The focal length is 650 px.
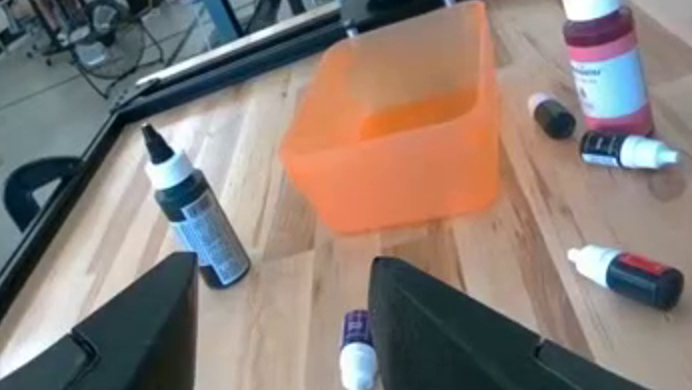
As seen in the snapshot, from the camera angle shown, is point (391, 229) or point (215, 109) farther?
point (215, 109)

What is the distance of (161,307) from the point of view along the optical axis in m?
0.080

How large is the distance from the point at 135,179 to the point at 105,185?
0.046 metres

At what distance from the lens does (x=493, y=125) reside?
1.247 ft

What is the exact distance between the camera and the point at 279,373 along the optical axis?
34.9cm

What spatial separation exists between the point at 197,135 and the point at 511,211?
38.8 centimetres

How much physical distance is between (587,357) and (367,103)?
29.1 cm

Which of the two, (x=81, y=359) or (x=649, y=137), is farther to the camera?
(x=649, y=137)

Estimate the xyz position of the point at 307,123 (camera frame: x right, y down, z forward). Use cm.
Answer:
(-2.8, -4.9, 44.4)

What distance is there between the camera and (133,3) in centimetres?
514.2

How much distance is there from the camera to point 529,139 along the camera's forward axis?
0.446 m

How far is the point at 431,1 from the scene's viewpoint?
71.6 cm

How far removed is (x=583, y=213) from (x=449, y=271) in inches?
3.00

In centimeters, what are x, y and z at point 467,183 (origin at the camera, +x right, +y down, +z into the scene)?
(6.8, -0.7, 39.0)

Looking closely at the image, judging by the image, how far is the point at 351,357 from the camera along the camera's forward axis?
317mm

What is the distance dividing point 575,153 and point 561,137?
2.2 centimetres

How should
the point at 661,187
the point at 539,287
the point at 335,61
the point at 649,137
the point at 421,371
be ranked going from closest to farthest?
1. the point at 421,371
2. the point at 539,287
3. the point at 661,187
4. the point at 649,137
5. the point at 335,61

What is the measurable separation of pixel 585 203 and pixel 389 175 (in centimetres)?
10.5

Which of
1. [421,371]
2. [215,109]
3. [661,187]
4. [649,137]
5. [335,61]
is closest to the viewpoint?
[421,371]

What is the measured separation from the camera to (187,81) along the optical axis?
2.674ft

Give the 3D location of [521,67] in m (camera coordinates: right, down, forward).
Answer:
(0.134, -0.101, 0.534)

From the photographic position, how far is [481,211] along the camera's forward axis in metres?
0.402

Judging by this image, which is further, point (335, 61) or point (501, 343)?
point (335, 61)
